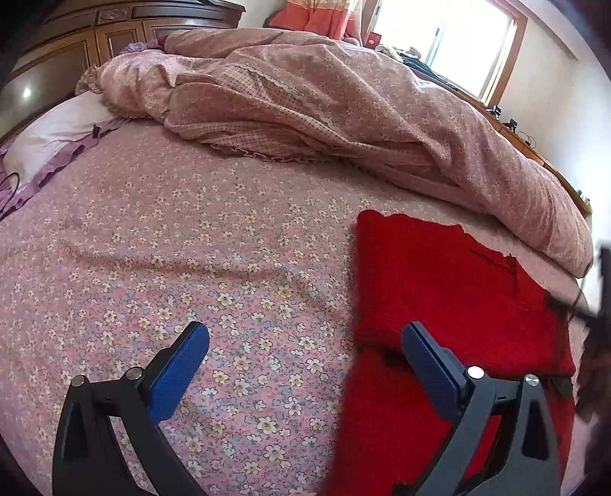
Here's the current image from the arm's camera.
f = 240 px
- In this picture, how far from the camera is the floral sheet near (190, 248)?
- Roughly 19.6cm.
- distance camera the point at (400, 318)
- I'd say 17.8cm.
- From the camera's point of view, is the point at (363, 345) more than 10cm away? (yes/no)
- yes
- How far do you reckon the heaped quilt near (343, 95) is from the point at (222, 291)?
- Somewhere around 29.6cm.
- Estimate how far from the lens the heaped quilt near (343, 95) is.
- I'd say 27.2cm.
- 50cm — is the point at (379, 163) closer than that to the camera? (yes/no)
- yes
